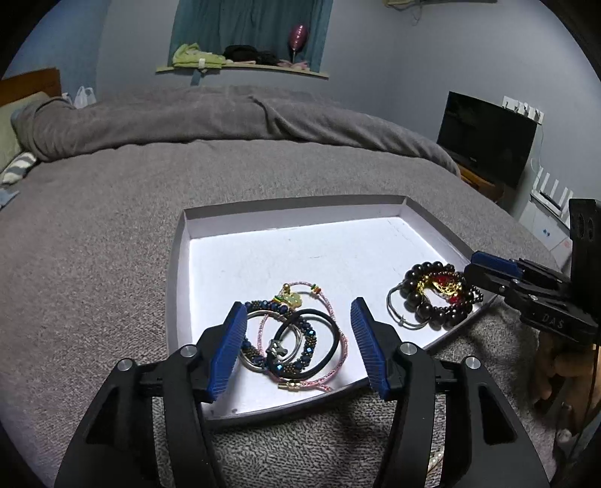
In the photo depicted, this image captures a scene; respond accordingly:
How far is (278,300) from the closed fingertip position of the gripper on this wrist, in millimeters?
45

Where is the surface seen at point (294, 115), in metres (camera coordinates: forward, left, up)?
(0.589, 0.019, 0.380)

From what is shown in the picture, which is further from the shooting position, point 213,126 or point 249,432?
point 213,126

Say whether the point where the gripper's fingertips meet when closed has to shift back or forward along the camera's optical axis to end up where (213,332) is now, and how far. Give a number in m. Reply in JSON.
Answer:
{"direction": "back", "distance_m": 0.044}

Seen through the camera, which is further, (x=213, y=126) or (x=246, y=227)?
(x=213, y=126)

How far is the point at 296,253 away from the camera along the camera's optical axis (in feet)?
0.747

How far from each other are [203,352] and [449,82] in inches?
86.43

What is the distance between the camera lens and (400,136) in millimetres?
679

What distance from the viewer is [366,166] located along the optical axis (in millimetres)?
511

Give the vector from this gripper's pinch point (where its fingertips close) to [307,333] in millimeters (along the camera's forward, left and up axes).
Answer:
(23, -5, -25)

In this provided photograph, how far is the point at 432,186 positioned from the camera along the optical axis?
481 millimetres

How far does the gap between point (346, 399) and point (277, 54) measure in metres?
2.934

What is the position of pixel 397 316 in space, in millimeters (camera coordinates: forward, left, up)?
(174, -80, -57)

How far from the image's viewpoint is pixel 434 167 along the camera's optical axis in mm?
661

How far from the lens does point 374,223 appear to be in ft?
0.956

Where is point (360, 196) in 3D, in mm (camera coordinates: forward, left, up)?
(276, -73, 64)

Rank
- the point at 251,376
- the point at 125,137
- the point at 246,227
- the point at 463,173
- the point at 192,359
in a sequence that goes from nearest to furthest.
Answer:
the point at 192,359, the point at 251,376, the point at 246,227, the point at 125,137, the point at 463,173

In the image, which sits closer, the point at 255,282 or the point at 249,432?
the point at 249,432

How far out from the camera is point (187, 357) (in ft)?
0.223

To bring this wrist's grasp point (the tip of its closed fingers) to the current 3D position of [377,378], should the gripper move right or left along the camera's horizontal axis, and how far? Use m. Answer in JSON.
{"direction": "right", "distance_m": 0.027}

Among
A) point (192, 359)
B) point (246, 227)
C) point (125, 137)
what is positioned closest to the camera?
point (192, 359)

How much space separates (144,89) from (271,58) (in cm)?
128.4

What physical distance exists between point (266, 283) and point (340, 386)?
0.337 ft

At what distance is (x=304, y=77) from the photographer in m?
1.766

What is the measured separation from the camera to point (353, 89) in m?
1.927

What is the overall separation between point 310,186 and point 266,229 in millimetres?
149

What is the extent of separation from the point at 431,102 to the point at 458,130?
0.595 m
